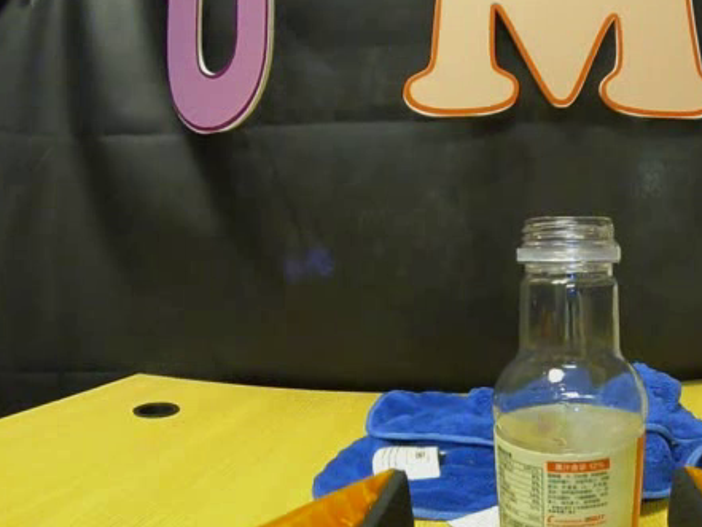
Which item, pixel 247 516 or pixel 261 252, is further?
pixel 261 252

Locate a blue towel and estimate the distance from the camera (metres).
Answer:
(454, 448), 0.349 metres

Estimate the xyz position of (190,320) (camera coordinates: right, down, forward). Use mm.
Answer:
(-209, 79, 624)

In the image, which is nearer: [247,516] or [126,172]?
[247,516]

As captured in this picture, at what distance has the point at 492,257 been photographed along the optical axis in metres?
0.507

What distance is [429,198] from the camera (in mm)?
518

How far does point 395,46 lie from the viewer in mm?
511

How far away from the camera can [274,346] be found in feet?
1.945

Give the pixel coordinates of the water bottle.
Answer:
(569, 419)

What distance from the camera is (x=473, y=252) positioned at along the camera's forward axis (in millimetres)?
512

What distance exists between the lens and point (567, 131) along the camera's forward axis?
47.0 cm

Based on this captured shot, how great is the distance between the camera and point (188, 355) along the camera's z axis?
0.633m

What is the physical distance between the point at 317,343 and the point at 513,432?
0.424 meters

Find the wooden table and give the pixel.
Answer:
(48,478)

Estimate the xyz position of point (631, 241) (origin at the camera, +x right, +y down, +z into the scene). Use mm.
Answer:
(283, -26, 460)

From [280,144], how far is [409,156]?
151 millimetres

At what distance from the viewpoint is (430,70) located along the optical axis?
499 millimetres

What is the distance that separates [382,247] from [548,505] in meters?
0.403

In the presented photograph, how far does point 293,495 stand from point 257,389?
10.93 inches
